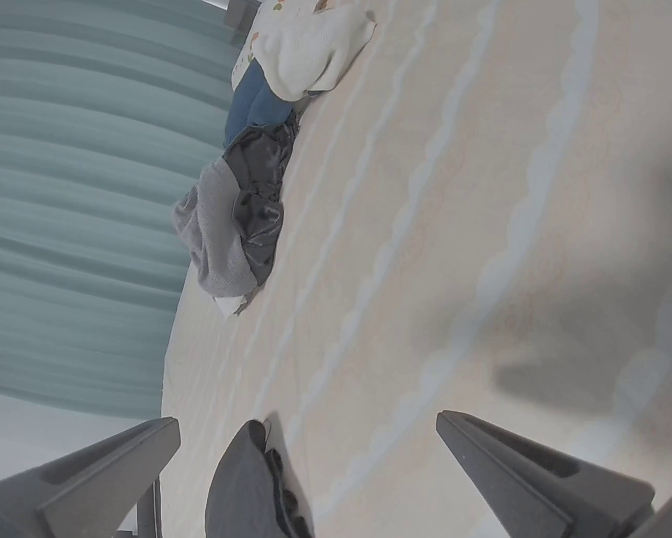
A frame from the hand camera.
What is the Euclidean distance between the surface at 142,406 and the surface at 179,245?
About 171.6 cm.
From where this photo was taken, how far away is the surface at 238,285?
About 33.5 cm.
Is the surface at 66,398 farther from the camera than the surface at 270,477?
Yes.
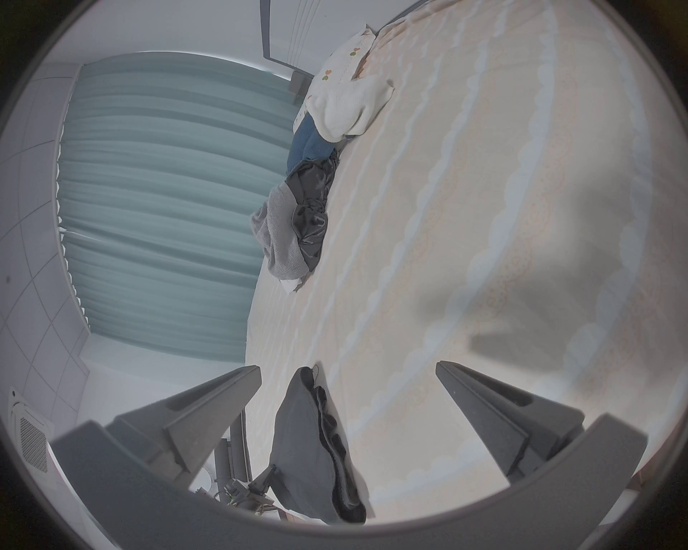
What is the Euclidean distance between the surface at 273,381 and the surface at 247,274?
About 145.9 cm.
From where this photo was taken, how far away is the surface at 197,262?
About 145.8 cm.
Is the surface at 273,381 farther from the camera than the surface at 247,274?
No.
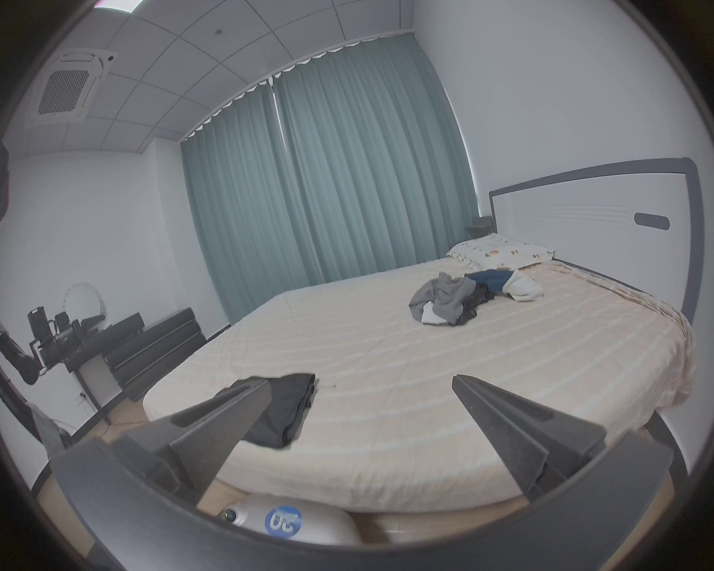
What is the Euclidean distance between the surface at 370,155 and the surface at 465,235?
About 119.1 cm.
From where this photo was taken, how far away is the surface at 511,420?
About 4.5 cm.
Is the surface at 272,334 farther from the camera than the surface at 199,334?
No.
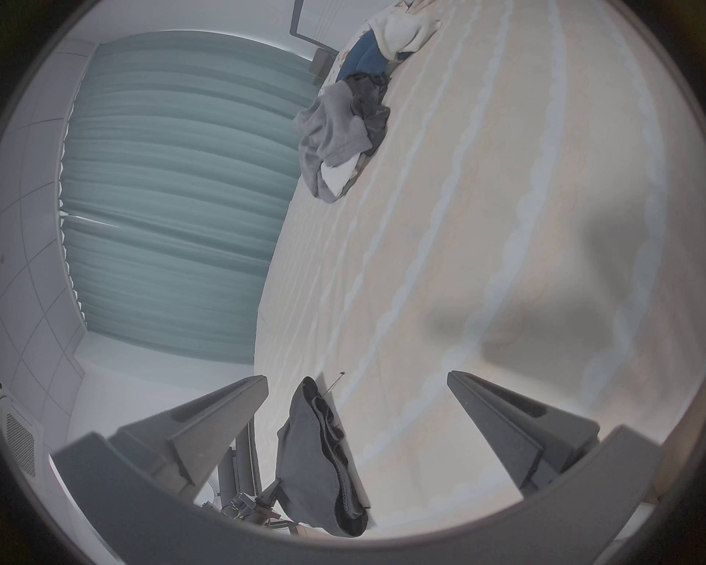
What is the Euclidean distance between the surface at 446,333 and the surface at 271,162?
About 159.6 cm.
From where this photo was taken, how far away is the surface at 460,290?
About 12.4 cm.
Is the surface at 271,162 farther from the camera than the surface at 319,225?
Yes.
